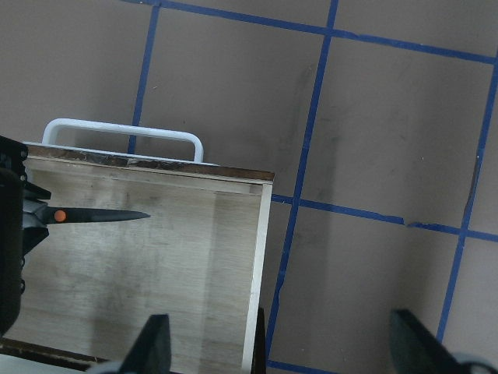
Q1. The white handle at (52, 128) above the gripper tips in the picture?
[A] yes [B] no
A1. [A] yes

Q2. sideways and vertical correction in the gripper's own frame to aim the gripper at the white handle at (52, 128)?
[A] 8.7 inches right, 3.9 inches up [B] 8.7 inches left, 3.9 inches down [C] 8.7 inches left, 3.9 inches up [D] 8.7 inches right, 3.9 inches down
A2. [C] 8.7 inches left, 3.9 inches up

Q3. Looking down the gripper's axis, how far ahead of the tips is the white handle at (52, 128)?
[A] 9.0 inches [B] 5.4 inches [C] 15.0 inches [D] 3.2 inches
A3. [A] 9.0 inches

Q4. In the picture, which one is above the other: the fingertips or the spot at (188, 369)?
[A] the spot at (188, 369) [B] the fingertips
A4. [B] the fingertips

